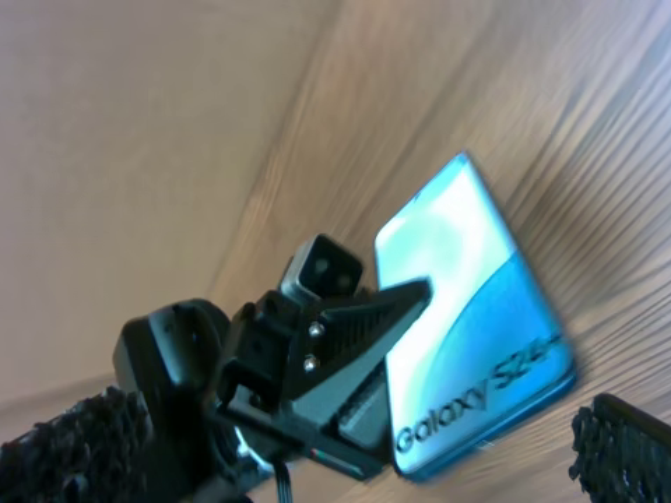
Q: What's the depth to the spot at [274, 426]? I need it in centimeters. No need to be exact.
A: 21 centimeters
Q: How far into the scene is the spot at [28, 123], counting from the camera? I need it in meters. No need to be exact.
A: 0.40 meters
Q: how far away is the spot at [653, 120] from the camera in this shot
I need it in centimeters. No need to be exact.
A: 27 centimeters
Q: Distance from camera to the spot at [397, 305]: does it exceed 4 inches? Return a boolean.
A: true
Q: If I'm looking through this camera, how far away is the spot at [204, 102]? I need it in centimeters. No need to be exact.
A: 47 centimeters
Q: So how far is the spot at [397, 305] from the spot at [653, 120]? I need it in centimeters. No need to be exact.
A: 22 centimeters
